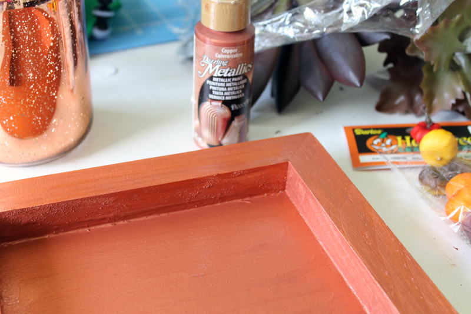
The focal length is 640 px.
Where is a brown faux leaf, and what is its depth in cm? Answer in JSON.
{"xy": [403, 88], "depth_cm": 47.3}
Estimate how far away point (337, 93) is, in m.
0.504
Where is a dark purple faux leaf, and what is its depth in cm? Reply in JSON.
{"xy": [286, 76], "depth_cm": 46.2}
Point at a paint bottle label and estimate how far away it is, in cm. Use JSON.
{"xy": [222, 93], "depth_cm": 40.0}
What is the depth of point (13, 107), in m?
0.382
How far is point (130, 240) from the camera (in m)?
0.369
